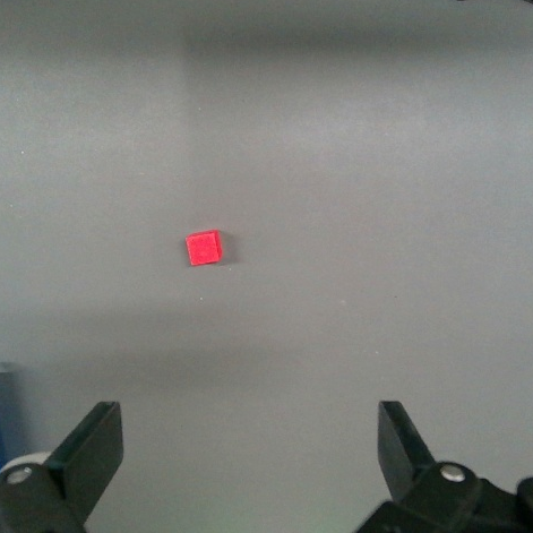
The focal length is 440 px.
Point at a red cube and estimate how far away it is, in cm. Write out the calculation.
Pixel: (203, 244)
Edges: (188, 250), (220, 245)
Size in the image = √((220 - 188)² + (250 - 245)²) = 32 px
Actual size ≈ 4.1 cm
Depth = focal length · actual size / size in the image = 440 · 4.1 / 32 = 56.4 cm
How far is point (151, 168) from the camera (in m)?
0.558
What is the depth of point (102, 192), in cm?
56.3
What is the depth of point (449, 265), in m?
0.576
